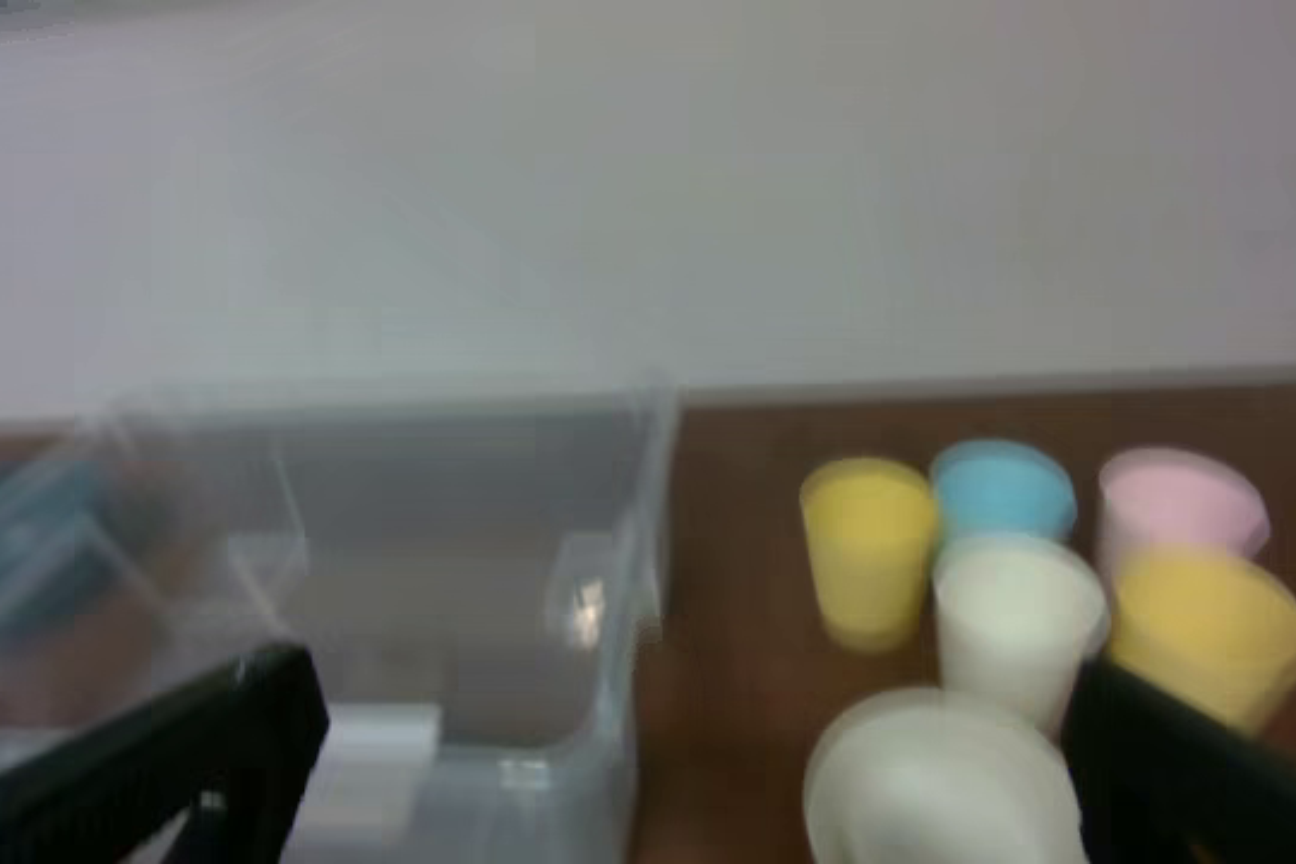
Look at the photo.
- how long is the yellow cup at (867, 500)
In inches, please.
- approximately 4.4 inches
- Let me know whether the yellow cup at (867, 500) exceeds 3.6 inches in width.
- no
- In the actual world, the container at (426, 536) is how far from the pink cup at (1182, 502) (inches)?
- approximately 18.5 inches
